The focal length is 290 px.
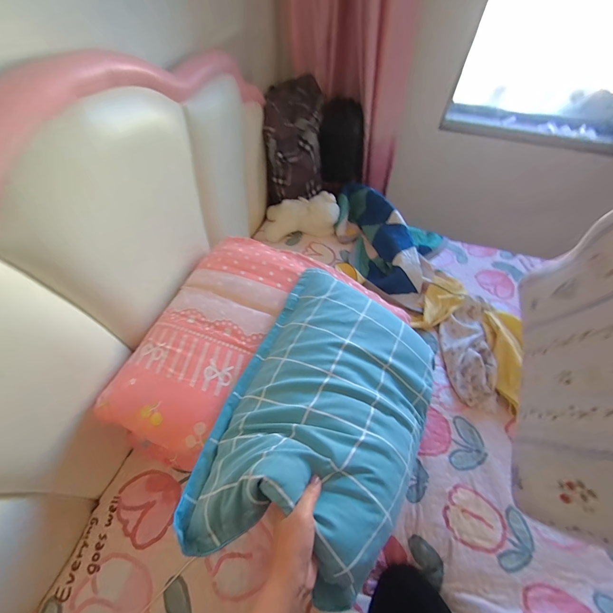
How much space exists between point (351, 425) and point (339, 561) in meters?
0.163

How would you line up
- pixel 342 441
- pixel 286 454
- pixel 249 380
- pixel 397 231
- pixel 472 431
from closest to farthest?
pixel 286 454, pixel 342 441, pixel 249 380, pixel 472 431, pixel 397 231

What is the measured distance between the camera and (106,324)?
0.614 meters

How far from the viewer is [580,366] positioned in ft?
1.465

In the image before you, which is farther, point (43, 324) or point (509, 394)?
point (509, 394)

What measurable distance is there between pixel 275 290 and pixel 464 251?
36.49 inches

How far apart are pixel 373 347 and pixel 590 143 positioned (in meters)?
1.625

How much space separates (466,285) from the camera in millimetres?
1118

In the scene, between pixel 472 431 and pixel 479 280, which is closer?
pixel 472 431

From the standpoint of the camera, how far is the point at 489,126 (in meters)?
1.425

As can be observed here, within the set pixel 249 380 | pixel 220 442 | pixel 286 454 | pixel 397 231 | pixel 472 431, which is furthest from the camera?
pixel 397 231

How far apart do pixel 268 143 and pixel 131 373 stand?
2.914 feet

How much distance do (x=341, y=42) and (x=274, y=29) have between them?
26.4 cm

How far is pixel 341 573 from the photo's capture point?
1.146 feet

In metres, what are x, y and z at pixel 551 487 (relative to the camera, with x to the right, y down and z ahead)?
(0.361, 0.266, 0.433)

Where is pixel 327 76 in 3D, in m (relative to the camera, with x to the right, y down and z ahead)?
(0.087, -0.949, 1.217)

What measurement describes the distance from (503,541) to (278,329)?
69.7cm

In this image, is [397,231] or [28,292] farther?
[397,231]

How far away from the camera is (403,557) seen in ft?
2.181

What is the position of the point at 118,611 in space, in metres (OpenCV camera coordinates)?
(-0.356, 0.577, 0.558)

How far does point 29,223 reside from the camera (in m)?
0.436

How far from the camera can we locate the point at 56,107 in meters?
0.433

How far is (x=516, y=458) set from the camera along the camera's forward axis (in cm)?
50.0
